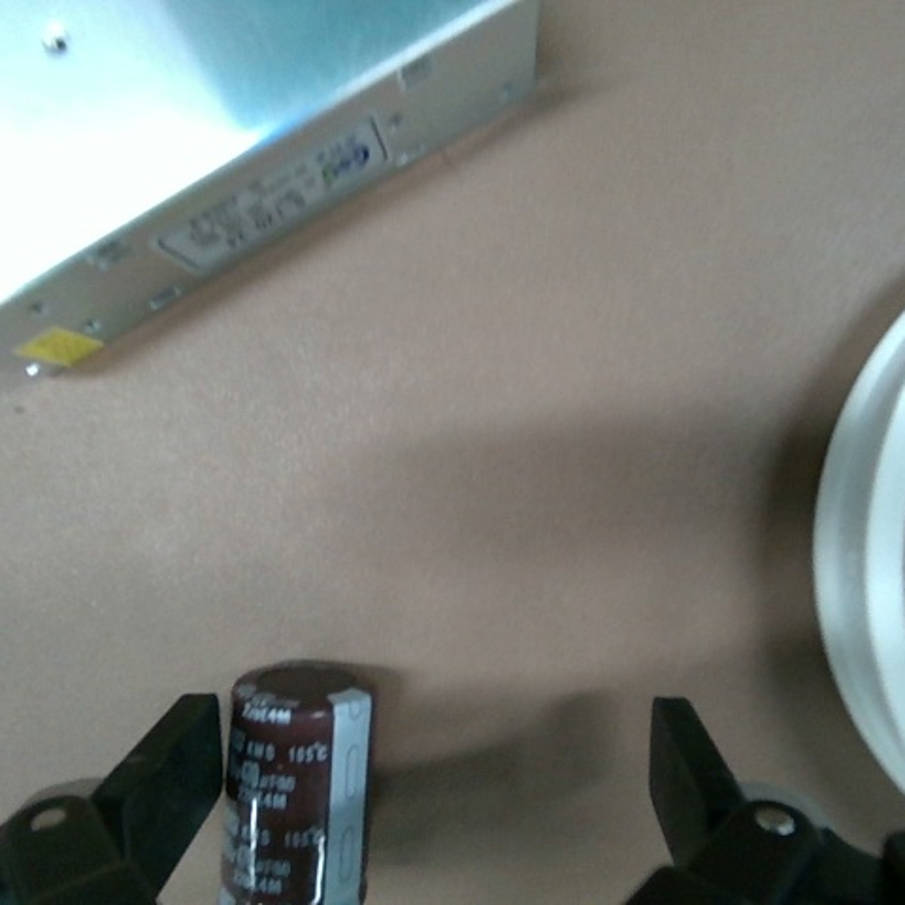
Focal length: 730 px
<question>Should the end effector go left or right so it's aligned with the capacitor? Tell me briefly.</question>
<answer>Hmm, left.</answer>
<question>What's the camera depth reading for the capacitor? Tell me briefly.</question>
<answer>Its depth is about 136 mm.</answer>
